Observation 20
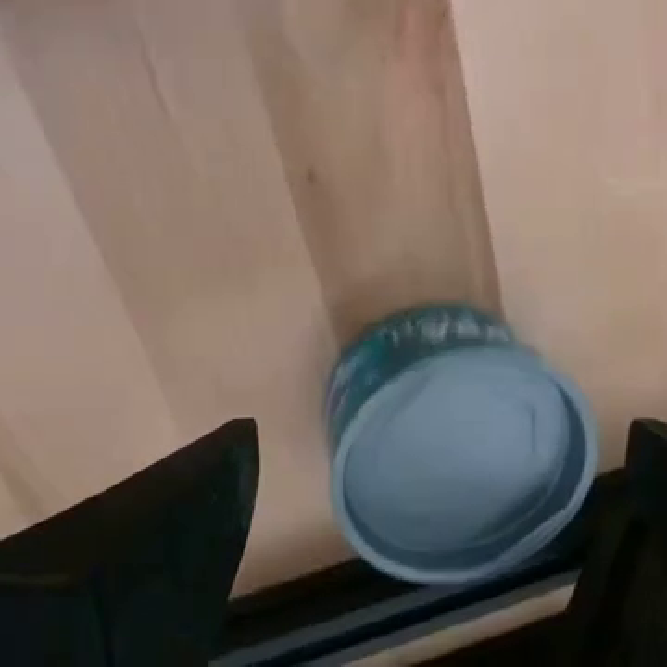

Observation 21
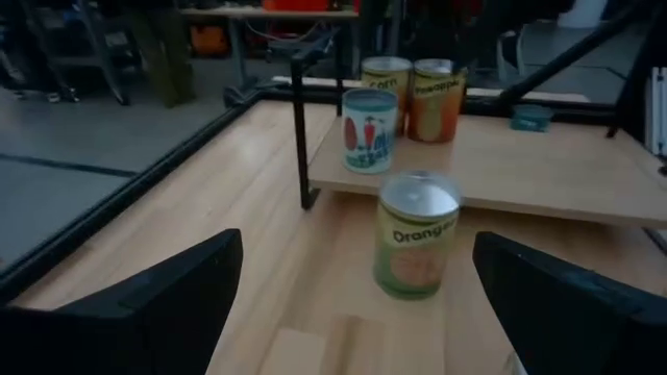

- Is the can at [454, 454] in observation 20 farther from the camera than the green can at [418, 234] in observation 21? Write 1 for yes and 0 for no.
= 0
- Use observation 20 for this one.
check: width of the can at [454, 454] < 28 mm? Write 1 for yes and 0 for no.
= 0
